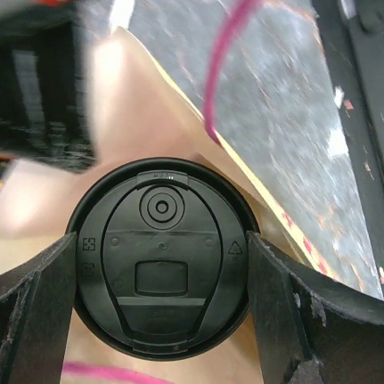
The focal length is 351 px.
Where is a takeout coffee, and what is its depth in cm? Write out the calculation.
Location: (161, 262)
Edges: (162, 159), (162, 359)
Apparent size = 359 - 159 = 200 px
Real size ≈ 8.1 cm
Depth = focal length * real size / apparent size = 351 * 8.1 / 200 = 14.2 cm
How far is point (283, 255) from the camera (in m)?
0.116
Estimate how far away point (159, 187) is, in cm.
14.5
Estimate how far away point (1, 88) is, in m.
0.120
